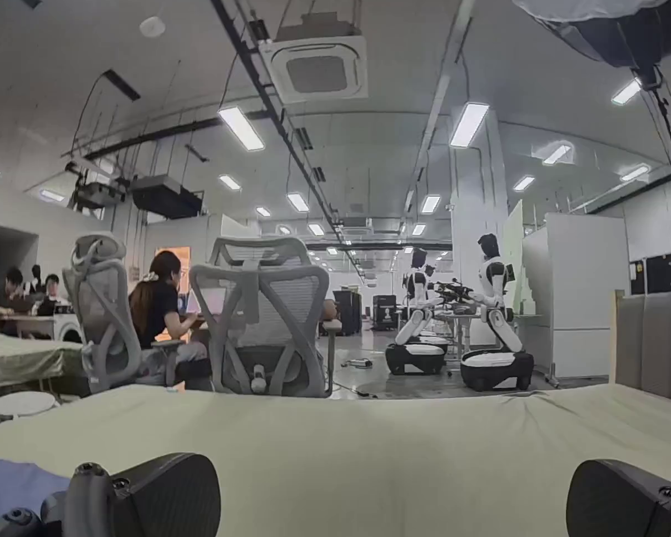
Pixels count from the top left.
Q: Seen from the camera, which is farther off, the surface at (x=609, y=273) or the surface at (x=386, y=251)?
A: surface at (x=386, y=251)
Q: Estimate the camera's range to the surface at (x=522, y=121). Report lengths in feet. Just the number.
A: 18.5
Q: What is the Euclidean distance between the surface at (x=609, y=273) and the surface at (x=386, y=251)? Report lengths in feet. Just the number.
A: 18.8
Q: Tell me how far into the scene the surface at (x=400, y=70) sits, measured from the camera. Report lengths in feet. Just the number.
A: 15.2
Q: What's the camera's distance to the surface at (x=219, y=158)? Report lengths in feet. Just the number.
A: 23.7
Q: Now find how far the surface at (x=400, y=70) is from the surface at (x=219, y=158). Report lengths in feet. Just the number.
A: 15.2
Q: Where along the depth axis is the surface at (x=425, y=62), counting from the camera? Report lengths in feet. Just the number.
A: 14.2
